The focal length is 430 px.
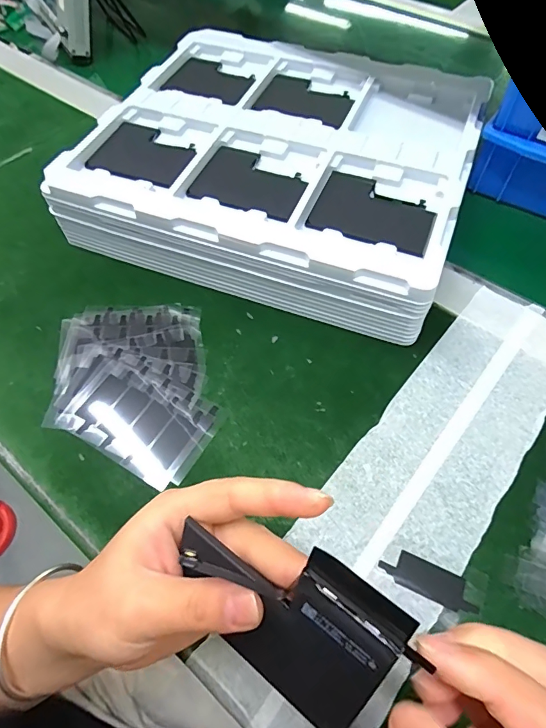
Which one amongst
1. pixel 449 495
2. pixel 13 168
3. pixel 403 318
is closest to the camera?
pixel 449 495

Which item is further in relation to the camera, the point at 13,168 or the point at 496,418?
the point at 13,168

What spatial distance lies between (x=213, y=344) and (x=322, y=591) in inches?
8.61

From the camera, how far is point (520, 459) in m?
0.28

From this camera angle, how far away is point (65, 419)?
303 millimetres

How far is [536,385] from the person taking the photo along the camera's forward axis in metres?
0.31

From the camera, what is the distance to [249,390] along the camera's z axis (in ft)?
1.02

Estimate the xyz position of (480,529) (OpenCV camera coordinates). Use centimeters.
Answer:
(12.5, 10.0, 25.8)

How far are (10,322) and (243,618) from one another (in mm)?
305

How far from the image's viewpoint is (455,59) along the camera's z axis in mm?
570

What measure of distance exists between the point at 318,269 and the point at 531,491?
197 mm

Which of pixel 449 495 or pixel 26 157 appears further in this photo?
pixel 26 157

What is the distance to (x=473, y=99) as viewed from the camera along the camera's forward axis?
0.38 metres

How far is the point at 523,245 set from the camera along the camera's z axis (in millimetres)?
471

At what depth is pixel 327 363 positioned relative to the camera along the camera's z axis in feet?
1.05

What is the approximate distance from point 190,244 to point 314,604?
0.26 m

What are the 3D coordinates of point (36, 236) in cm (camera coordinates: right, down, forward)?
(-21.8, -11.8, 39.6)

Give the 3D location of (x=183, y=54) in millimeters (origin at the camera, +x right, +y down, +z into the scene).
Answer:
(-90, -313, 434)

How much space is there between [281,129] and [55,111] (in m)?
0.29

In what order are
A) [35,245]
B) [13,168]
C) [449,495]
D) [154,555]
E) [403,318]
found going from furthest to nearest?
[13,168] > [35,245] > [403,318] > [449,495] > [154,555]

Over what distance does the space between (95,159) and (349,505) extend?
1.148ft

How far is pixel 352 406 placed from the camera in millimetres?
303

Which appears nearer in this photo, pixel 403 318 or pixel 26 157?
pixel 403 318
